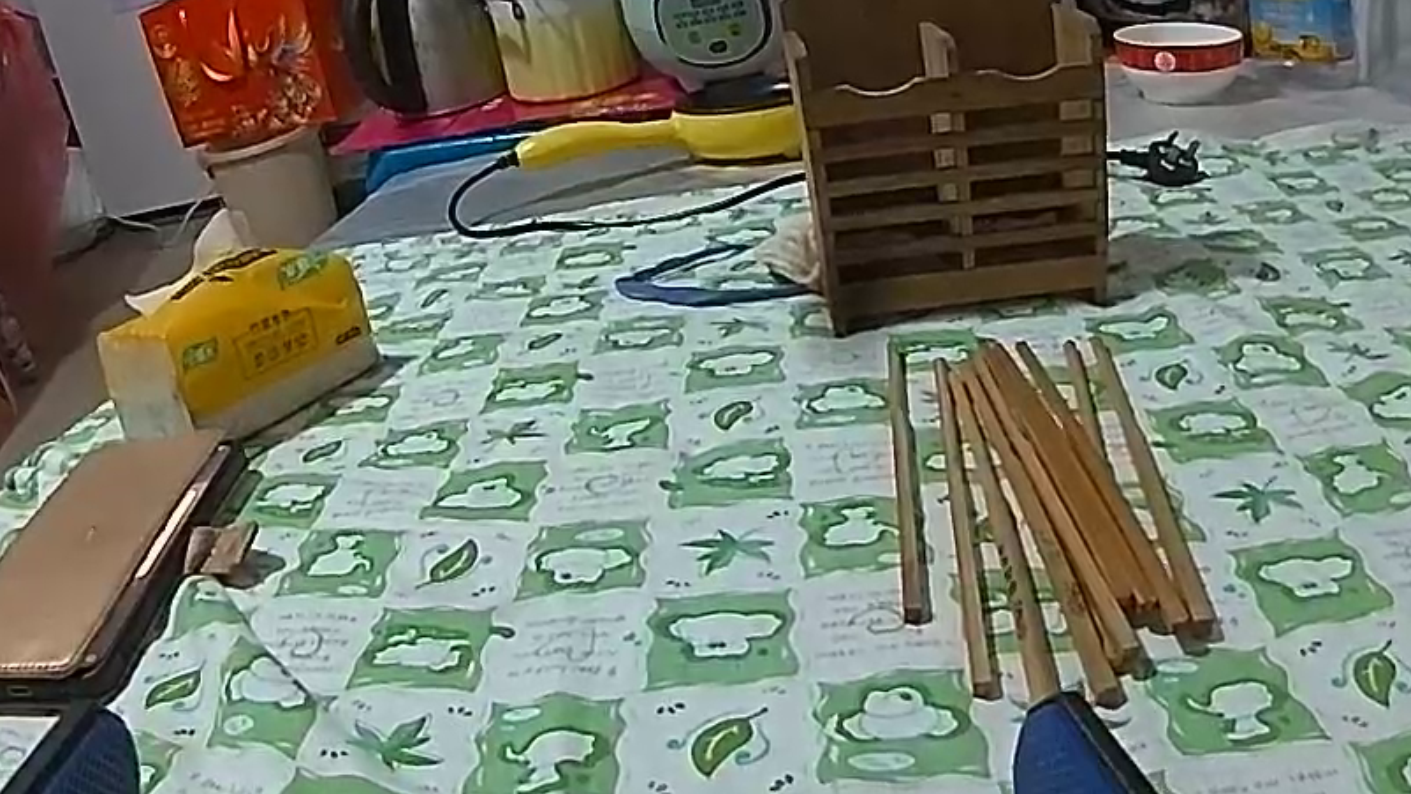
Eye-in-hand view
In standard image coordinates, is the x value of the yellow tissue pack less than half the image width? Yes
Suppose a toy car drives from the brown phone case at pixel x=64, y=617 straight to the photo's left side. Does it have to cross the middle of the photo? No
